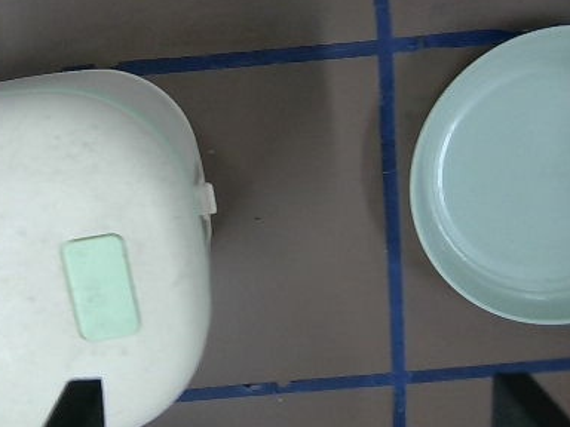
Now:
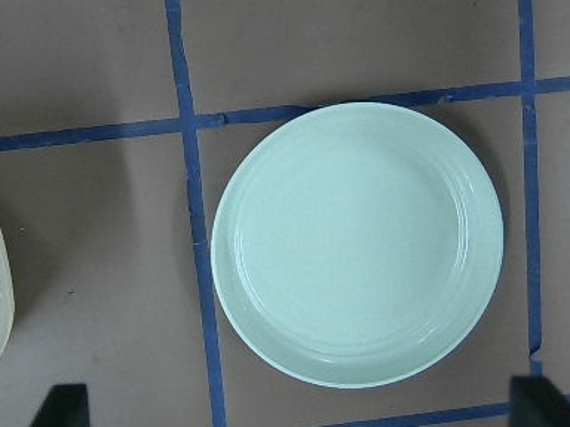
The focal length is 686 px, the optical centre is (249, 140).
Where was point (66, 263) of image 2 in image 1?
[253, 188]
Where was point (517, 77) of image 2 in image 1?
out of view
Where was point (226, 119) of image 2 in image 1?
[425, 42]
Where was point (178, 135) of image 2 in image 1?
[374, 59]
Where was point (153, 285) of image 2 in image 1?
[340, 214]
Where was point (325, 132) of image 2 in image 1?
[533, 57]
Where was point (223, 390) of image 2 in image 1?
[404, 324]
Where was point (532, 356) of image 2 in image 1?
out of view
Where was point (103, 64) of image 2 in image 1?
out of view
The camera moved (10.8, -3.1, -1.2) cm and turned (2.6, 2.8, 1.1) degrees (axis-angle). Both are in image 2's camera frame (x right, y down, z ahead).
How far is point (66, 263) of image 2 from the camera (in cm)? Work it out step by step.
Same point in image 1: (253, 188)
Lens distortion: small
With the camera's turn undone = (253, 188) rotated by (-2.6, -2.8, -1.1) degrees = (221, 220)
Parallax in x = 221 − 66 = 155 px
Pixels from centre = 221 − 249 = -28 px
Depth = (focal length × move right − pixels from centre × move ahead) ÷ parallax = (686 × 10.8 − (-28) × (-1.2)) ÷ 155 = (7408.8 − 33.6) ÷ 155 = 7375.2 ÷ 155 = 47.6 cm
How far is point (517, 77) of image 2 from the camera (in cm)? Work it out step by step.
Same point in image 1: out of view, so can't triangulate
Depth ≈ 48.0 cm
